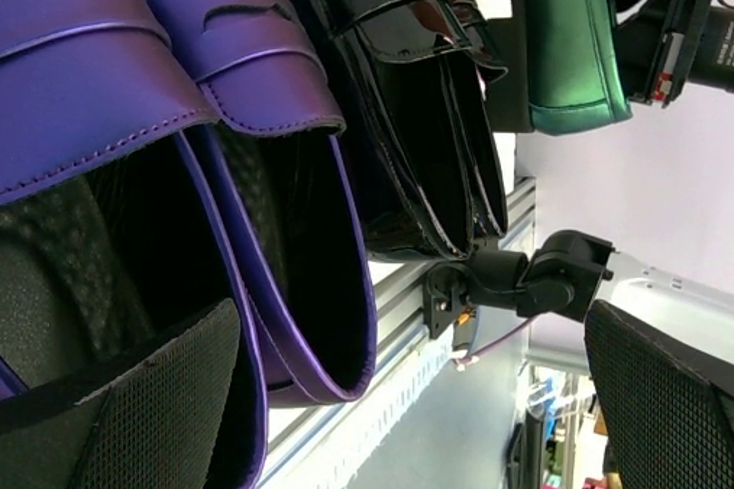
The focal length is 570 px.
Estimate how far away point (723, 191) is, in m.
0.781
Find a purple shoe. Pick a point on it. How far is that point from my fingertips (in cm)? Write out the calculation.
Where the fingertips would meet: pixel (409, 307), depth ≈ 14.9 cm
Purple shoe: pixel (281, 190), depth ≈ 26.9 cm
Ahead = object depth - fingertip depth = 26.9 - 14.9 = 12.0 cm
Right of the fingertips ≈ -6.3 cm
Down from the fingertips ≈ -4.1 cm
Total distance = √(ahead² + right² + down²) = √(12.0² + (-6.3)² + (-4.1)²) = 14.2 cm
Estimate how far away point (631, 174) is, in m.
0.825
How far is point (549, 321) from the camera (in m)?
0.941
